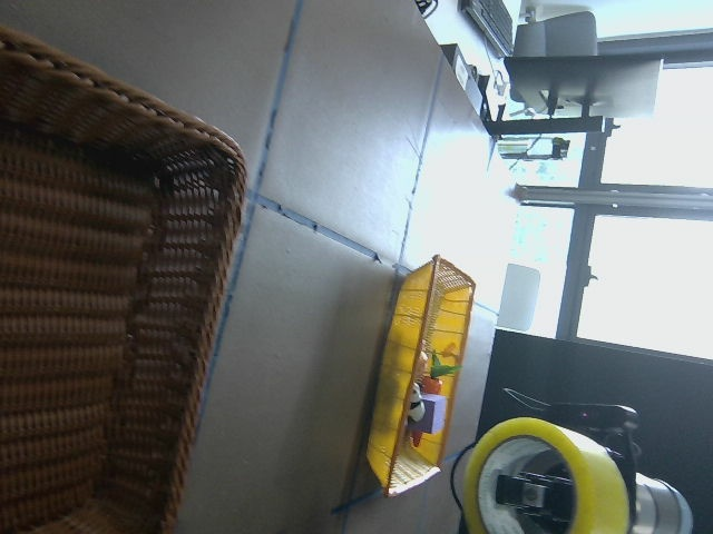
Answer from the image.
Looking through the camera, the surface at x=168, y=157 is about 0.401 m away.
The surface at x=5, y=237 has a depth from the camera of 0.322 m.
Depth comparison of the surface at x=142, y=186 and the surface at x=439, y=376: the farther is the surface at x=439, y=376.
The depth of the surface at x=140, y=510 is 0.397 m.
